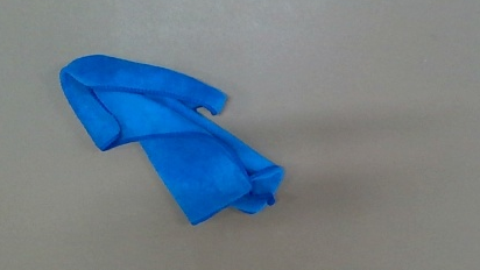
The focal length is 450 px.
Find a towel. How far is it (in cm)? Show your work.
Position in the image: (125, 101)
Opposite edges: (82, 57), (266, 205)
Size in pixels = √((266 - 82)² + (205 - 57)²) = 236 px
Real size ≈ 27.3 cm
Distance = focal length × real size / size in pixels = 450 × 27.3 / 236 = 52.1 cm
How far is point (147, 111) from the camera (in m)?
0.51
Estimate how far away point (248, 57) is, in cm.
52.9
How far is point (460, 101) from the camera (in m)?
0.54
